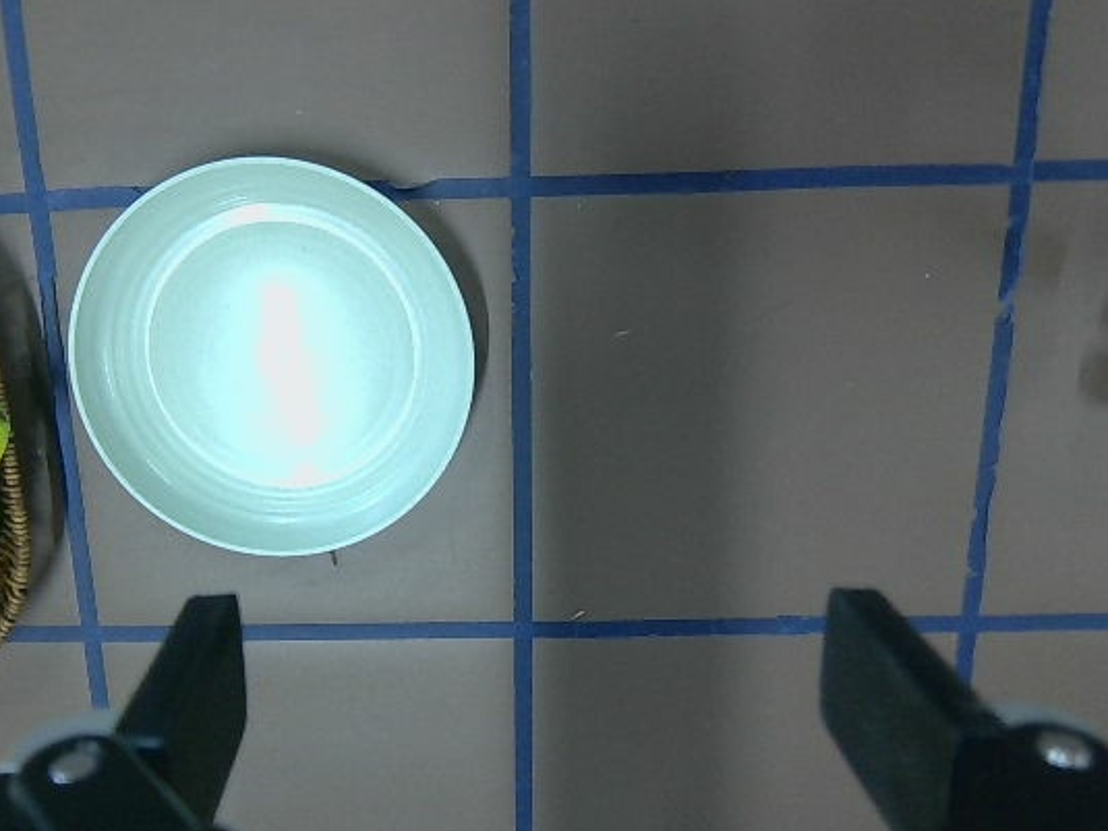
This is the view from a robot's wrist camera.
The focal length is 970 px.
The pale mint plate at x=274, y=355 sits 48.4 centimetres from the camera.
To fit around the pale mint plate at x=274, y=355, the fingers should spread 19.5 centimetres.
